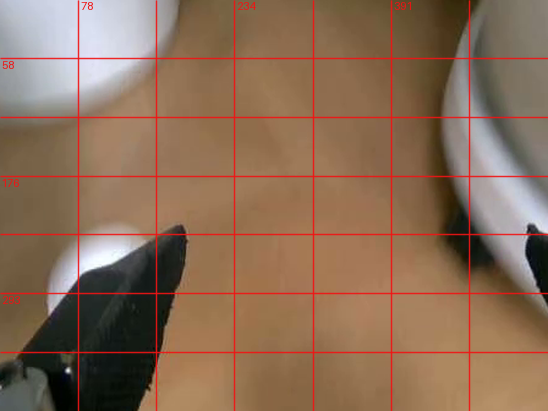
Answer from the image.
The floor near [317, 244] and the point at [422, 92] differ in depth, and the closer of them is the floor near [317, 244].
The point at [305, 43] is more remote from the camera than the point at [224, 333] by 22.0 cm.
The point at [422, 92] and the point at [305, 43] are 18.3 cm apart.
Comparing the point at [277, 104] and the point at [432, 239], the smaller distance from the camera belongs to the point at [432, 239].
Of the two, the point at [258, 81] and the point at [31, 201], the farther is the point at [258, 81].
